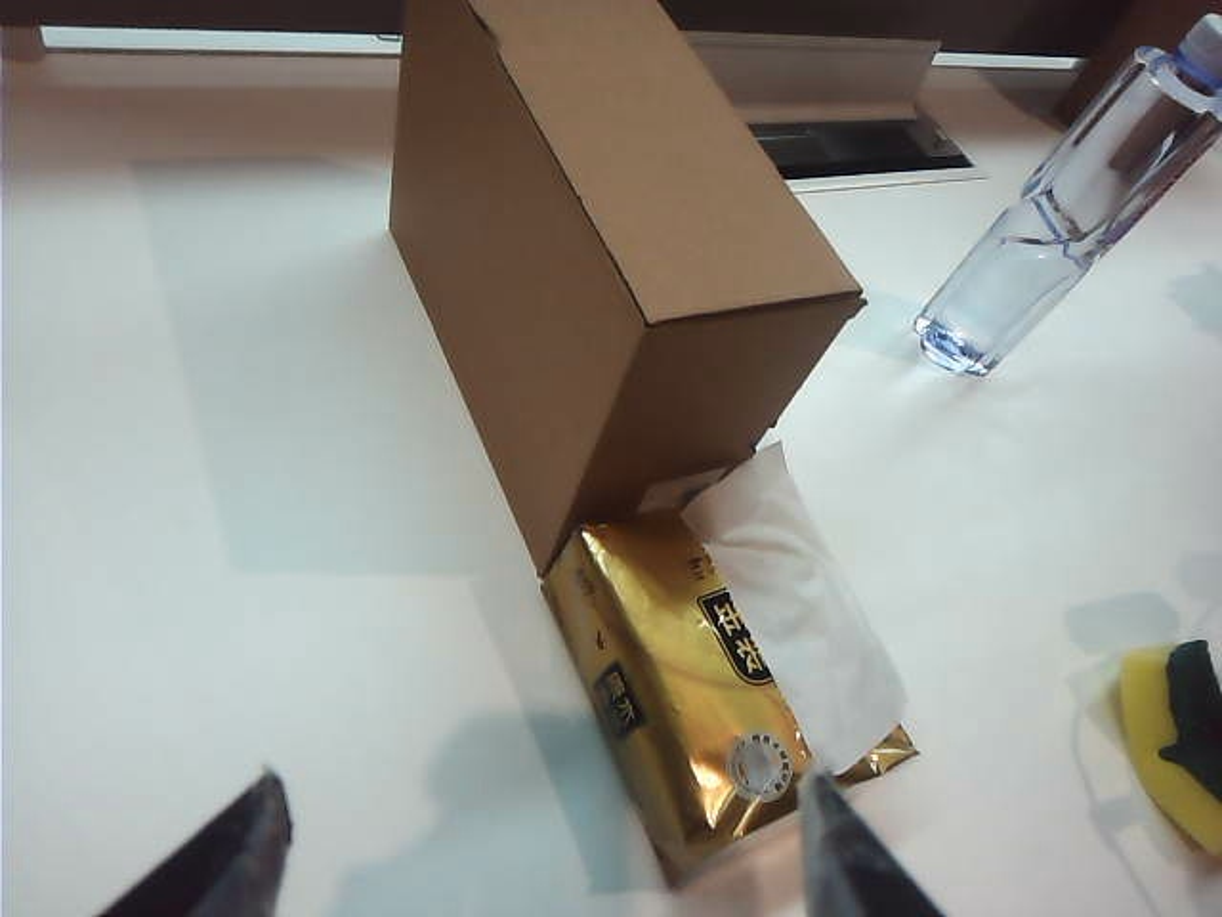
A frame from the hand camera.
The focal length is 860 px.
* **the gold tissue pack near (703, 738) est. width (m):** 0.072
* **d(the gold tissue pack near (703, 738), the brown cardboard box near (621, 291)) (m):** 0.165
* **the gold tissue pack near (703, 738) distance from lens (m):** 0.320
